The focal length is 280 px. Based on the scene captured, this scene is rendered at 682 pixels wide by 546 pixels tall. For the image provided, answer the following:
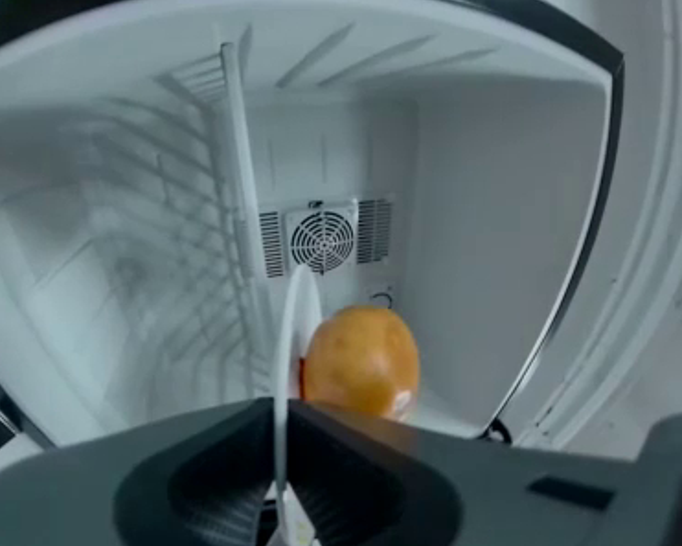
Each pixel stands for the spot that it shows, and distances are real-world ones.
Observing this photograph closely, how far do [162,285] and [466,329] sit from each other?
1.220 ft

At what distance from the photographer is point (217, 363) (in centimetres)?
37.3

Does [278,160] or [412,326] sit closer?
[278,160]

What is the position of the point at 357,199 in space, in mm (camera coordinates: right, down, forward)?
(22, -90, 337)

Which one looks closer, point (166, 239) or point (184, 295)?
point (166, 239)

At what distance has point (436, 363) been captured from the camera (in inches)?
14.81

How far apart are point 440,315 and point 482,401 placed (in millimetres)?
118

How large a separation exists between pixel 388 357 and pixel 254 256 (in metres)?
0.090

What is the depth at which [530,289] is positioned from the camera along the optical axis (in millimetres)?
238

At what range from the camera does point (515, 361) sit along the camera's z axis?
0.262 meters

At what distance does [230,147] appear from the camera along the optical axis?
0.837 ft

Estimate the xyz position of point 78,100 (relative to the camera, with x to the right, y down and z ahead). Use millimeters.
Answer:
(-148, -103, 99)

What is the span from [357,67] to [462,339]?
0.304 metres

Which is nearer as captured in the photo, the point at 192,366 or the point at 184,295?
the point at 184,295

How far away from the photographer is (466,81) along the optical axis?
205 mm

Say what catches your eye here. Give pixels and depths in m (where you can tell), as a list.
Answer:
- food (357, 364): 0.142 m
- plate (291, 364)

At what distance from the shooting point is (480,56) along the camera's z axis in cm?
13.0

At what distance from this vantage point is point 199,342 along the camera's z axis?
14.06 inches
